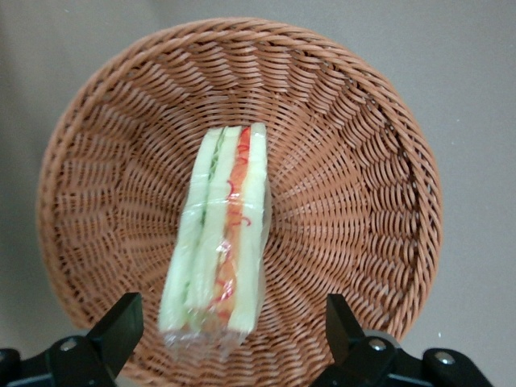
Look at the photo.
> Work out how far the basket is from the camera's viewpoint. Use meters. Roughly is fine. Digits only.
0.24
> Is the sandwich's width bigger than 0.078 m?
No
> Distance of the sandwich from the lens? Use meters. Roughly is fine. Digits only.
0.18
